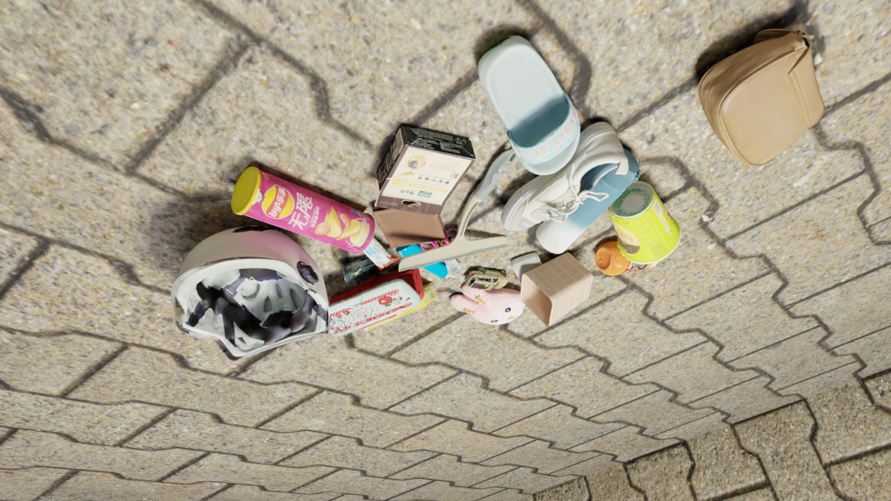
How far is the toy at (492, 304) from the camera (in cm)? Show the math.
Edge pixels: (449, 300), (525, 307)
True span parallel to the image plane: about 15.7 cm
Span in the image = sqrt((525 - 449)^2 + (307 - 300)^2) = 76 px
Focal length: about 640 px
Distance = focal length * true span / span in the image = 640 * 15.7 / 76 = 132.2 cm
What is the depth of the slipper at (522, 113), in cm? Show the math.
Edge pixels: (502, 39), (561, 168)
True span parallel to the image plane: about 19.0 cm
Span in the image = sqrt((561 - 502)^2 + (168 - 39)^2) = 142 px
Distance = focal length * true span / span in the image = 640 * 19.0 / 142 = 85.6 cm
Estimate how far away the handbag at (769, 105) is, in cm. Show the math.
Edge pixels: (709, 123), (811, 49)
True span parallel to the image plane: about 17.9 cm
Span in the image = sqrt((811 - 709)^2 + (123 - 49)^2) = 126 px
Distance = focal length * true span / span in the image = 640 * 17.9 / 126 = 90.9 cm
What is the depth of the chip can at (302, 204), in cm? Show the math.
Edge pixels: (234, 186), (374, 233)
True span parallel to the image plane: about 22.1 cm
Span in the image = sqrt((374 - 234)^2 + (233 - 186)^2) = 148 px
Distance = focal length * true span / span in the image = 640 * 22.1 / 148 = 95.6 cm
